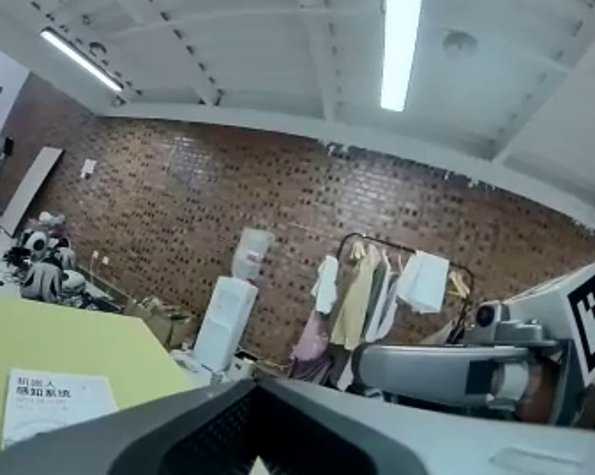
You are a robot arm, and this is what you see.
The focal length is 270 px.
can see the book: yes
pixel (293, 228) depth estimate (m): 2.60
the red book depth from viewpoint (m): no red book visible
